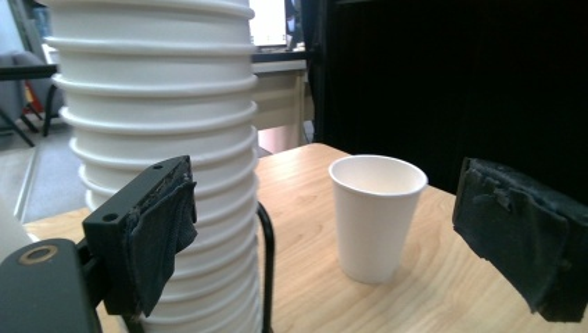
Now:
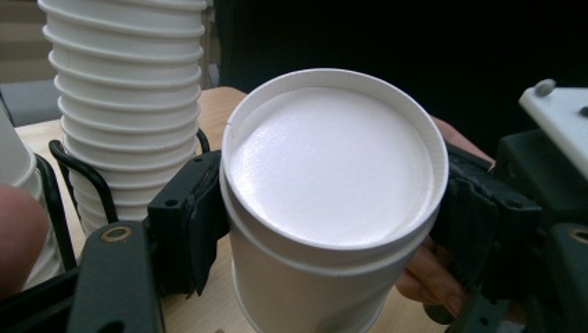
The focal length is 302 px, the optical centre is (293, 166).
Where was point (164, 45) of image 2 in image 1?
[190, 107]
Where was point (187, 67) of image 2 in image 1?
[230, 134]
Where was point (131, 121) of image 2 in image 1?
hidden
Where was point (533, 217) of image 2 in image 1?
on the gripper
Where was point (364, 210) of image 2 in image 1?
out of view
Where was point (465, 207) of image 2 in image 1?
on the gripper
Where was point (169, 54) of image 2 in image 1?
[199, 119]
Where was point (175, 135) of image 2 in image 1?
[217, 228]
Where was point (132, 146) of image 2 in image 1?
hidden
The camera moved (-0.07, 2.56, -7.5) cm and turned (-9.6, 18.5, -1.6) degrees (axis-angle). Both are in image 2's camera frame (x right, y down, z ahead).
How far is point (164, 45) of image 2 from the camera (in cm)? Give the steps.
In image 1: (190, 107)
Lens distortion: small
Corrected for the turn = (190, 107) rotated by (9.6, -18.5, 1.6) degrees = (55, 29)
Parallax in x = 55 - 164 = -109 px
Pixels from centre = 55 - 293 = -238 px
Depth = (focal length * move right - pixels from centre * move ahead) / parallax = (302 * (-0.07) - (-238) * (-7.5)) / (-109) = (-21.14 - 1785) / (-109) = -1806.14 / (-109) = 16.6 cm
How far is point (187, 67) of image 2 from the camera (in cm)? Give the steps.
In image 1: (230, 134)
Lens distortion: small
Corrected for the turn = (230, 134) rotated by (9.6, -18.5, 1.6) degrees = (114, 69)
Parallax in x = 114 - 187 = -73 px
Pixels from centre = 114 - 293 = -179 px
Depth = (focal length * move right - pixels from centre * move ahead) / parallax = (302 * (-0.07) - (-179) * (-7.5)) / (-73) = (-21.14 - 1342.5) / (-73) = -1363.64 / (-73) = 18.7 cm
